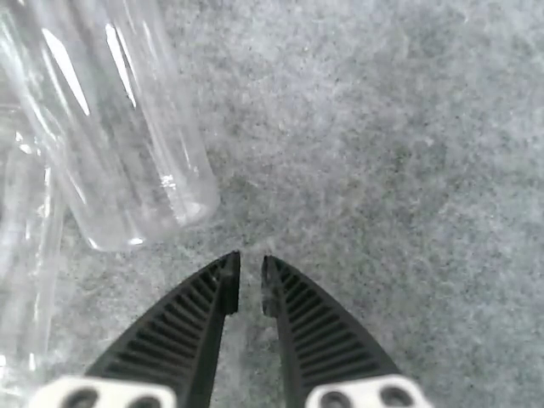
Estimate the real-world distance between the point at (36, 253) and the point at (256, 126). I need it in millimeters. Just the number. 95
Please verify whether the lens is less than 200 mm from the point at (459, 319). Yes.
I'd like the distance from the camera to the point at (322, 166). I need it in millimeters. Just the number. 145
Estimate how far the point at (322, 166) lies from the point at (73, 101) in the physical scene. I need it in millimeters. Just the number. 98
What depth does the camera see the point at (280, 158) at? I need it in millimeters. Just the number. 146
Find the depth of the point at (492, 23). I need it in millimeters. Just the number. 150
